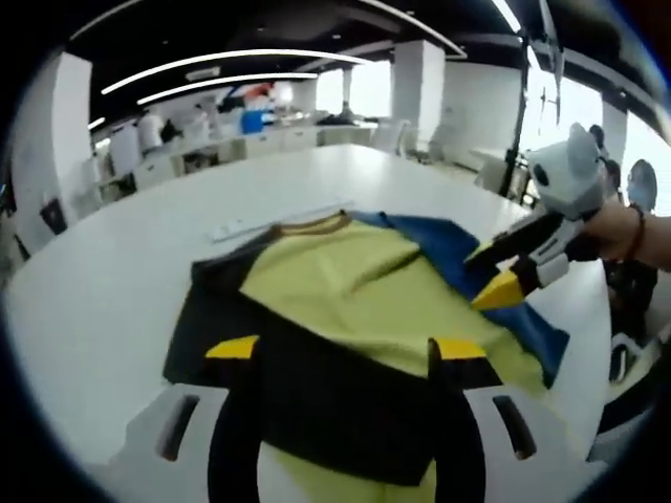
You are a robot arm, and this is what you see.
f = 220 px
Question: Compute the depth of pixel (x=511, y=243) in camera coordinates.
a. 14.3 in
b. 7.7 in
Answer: b.

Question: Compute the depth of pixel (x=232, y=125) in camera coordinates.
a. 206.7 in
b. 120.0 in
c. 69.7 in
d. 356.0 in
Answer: c.

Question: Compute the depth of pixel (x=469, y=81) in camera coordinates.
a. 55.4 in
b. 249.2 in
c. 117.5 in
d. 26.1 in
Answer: c.

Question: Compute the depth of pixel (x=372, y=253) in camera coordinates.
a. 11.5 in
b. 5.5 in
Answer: a.

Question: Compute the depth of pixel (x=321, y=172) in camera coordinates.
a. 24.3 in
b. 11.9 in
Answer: a.

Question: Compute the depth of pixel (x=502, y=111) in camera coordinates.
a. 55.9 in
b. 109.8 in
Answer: b.

